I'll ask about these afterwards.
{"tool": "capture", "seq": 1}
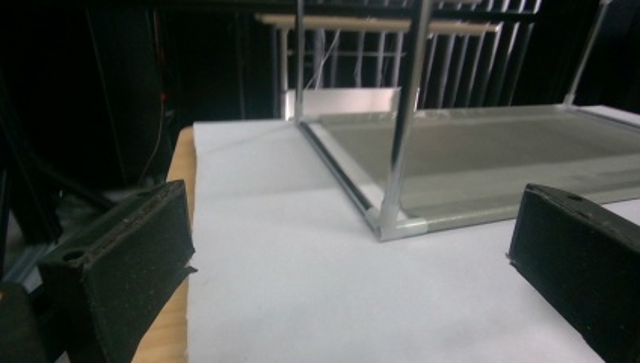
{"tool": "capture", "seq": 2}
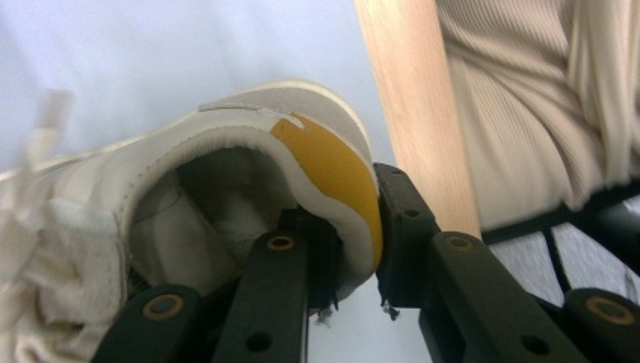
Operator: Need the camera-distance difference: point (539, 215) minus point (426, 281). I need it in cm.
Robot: 17.3
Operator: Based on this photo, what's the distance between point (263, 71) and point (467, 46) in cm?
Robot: 15.1
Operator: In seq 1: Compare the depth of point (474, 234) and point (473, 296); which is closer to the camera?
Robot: point (473, 296)
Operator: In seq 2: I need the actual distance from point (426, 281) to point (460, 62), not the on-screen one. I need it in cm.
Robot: 19.3
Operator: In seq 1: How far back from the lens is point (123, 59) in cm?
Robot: 138.9
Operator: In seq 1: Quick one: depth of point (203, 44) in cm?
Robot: 144.0
